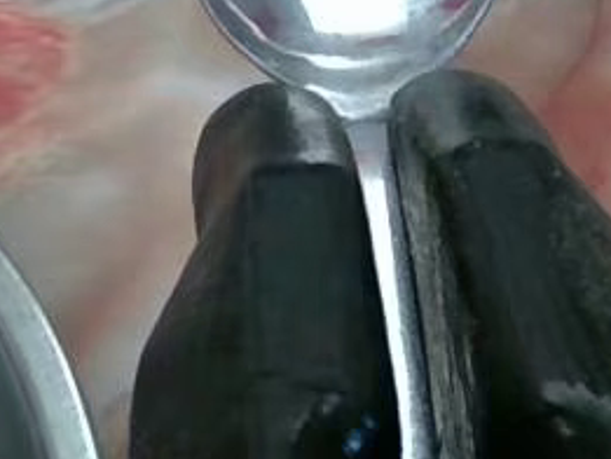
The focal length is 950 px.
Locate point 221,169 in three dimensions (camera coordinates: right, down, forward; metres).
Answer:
(-0.009, -0.006, 0.094)

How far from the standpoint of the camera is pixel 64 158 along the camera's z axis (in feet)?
0.57

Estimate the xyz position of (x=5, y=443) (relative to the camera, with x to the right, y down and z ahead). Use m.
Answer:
(-0.036, 0.026, 0.115)

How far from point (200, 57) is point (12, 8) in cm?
4.6

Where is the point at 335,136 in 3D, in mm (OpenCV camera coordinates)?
(3, -10, 96)

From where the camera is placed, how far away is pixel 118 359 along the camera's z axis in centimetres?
14.8

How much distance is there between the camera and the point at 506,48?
192mm

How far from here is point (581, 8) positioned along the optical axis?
0.659ft

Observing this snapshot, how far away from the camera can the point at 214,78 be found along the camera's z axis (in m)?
0.19

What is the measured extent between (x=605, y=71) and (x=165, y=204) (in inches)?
3.57

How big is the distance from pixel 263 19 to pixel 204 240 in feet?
0.15

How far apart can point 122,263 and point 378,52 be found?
0.208 ft

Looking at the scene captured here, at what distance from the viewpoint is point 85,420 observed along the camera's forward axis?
10.9 cm

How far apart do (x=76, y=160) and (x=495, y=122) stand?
10.5 centimetres

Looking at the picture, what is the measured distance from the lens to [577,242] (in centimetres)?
6.9

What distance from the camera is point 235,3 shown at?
0.12m

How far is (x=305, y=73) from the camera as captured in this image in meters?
0.12
